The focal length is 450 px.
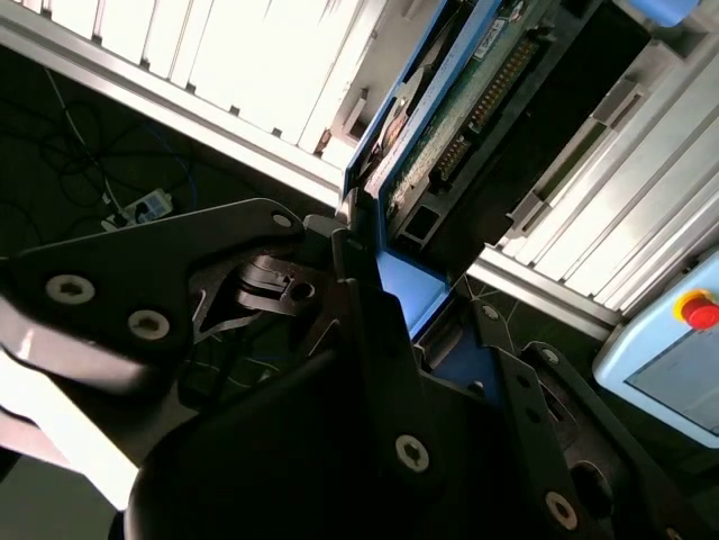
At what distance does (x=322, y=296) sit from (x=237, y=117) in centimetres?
32.0

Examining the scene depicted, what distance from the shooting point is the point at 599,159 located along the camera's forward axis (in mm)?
392

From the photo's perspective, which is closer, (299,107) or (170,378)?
(170,378)

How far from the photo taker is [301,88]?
372 millimetres

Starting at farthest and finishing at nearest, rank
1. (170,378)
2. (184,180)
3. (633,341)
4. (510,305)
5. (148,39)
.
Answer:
1. (510,305)
2. (184,180)
3. (633,341)
4. (148,39)
5. (170,378)

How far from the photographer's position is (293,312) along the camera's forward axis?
11.0 cm

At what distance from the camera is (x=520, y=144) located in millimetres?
116

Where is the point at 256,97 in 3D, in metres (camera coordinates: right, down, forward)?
(-0.086, -0.145, 0.376)

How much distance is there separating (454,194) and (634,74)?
316 millimetres

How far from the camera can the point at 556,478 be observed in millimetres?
75

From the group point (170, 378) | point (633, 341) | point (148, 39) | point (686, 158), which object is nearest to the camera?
point (170, 378)

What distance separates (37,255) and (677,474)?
8.025 feet

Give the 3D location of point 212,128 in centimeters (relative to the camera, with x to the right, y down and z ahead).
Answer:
(-12.8, -12.3, 39.0)

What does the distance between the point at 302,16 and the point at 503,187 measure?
29.4 cm

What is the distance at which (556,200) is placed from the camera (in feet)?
1.357

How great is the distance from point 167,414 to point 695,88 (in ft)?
1.498

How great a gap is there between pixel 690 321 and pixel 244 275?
0.458 metres

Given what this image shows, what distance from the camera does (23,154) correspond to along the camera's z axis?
1.260 m

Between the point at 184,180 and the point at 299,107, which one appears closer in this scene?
the point at 299,107

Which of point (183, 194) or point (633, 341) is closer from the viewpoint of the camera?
point (633, 341)

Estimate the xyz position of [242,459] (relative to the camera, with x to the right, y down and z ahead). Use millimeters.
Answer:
(-16, 26, 60)

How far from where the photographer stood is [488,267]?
1.484 feet

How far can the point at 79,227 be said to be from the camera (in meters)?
1.364
